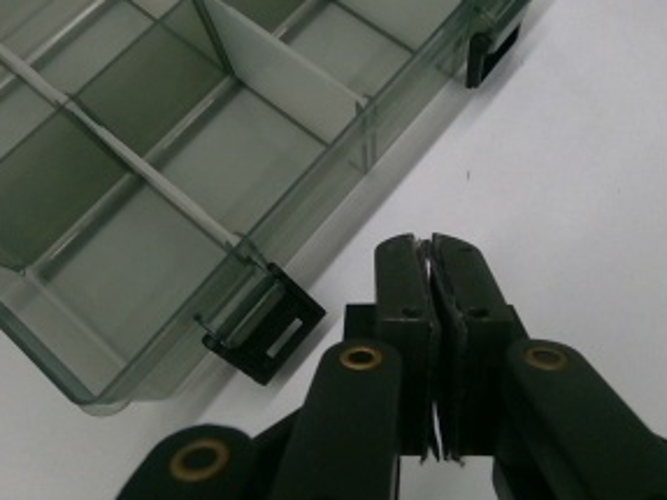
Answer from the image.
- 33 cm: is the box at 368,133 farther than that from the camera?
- Nope
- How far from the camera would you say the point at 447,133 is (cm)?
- 17.1 cm
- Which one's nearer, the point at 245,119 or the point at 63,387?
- The point at 63,387
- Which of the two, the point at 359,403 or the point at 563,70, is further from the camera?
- The point at 563,70
